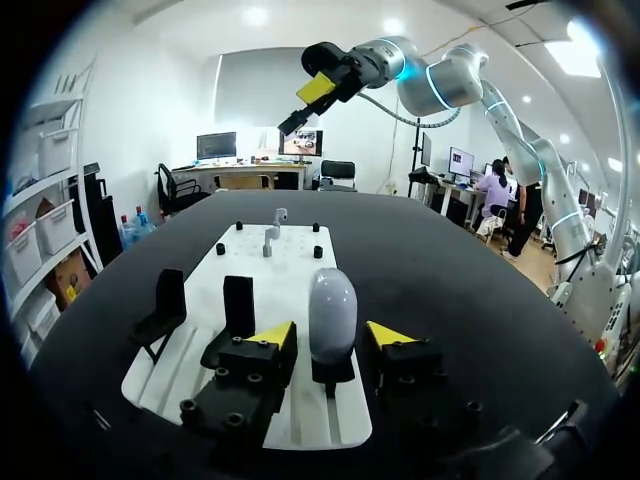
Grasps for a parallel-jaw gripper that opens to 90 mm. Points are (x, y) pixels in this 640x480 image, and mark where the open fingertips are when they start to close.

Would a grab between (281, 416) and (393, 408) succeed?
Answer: No

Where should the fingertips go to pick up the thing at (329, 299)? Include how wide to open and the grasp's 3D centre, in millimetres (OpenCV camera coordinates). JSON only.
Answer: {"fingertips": [[286, 336], [373, 335]], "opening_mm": 45, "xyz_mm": [1, 48, 100]}

